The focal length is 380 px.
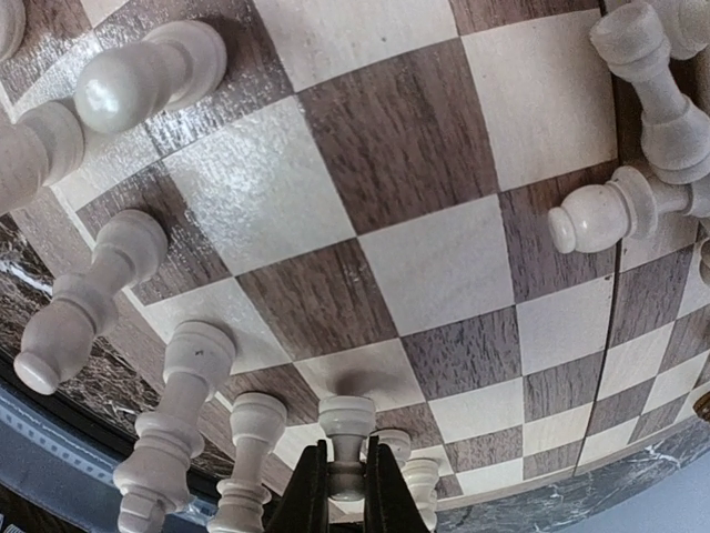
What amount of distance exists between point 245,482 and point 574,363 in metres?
0.100

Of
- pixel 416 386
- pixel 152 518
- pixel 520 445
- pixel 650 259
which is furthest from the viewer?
pixel 520 445

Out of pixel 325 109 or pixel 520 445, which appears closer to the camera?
pixel 325 109

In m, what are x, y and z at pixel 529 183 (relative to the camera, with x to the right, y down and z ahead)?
(0.036, -0.016, 0.068)

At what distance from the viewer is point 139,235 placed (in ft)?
0.230

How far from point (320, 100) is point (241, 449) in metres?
0.092

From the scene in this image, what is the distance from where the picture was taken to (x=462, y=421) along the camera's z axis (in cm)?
11.6

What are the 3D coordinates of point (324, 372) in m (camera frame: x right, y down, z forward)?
(-0.006, 0.029, 0.102)

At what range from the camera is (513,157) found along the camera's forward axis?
0.065 m

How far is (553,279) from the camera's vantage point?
8.1 centimetres

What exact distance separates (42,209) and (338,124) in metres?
0.076

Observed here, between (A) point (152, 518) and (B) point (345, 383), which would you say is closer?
(A) point (152, 518)

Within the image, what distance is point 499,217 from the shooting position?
2.84 inches

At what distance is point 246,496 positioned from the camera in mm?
84

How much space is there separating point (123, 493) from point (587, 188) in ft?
0.349

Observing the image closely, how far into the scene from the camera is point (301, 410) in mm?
113

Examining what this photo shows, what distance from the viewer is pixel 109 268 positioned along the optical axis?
0.063 m

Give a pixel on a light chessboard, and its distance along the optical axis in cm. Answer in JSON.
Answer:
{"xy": [394, 133], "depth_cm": 6.4}
